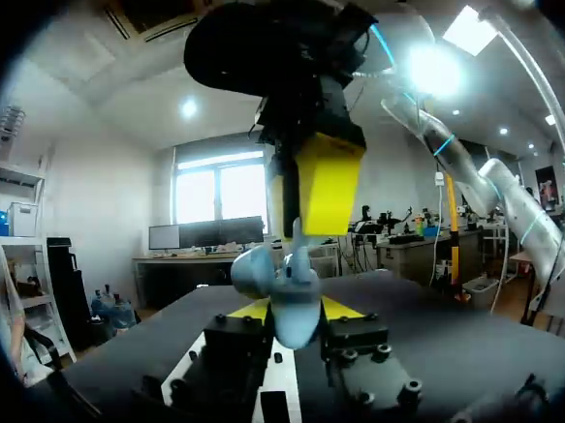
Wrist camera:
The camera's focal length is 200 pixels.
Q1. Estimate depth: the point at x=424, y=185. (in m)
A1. 2.60

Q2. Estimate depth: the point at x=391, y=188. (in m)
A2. 2.67

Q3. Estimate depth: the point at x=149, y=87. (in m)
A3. 1.51

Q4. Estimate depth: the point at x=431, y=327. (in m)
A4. 0.21

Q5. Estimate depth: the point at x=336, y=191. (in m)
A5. 0.08

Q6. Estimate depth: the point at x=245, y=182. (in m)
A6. 3.01

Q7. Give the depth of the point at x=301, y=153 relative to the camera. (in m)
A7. 0.08

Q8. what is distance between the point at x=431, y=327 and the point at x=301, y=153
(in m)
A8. 0.32

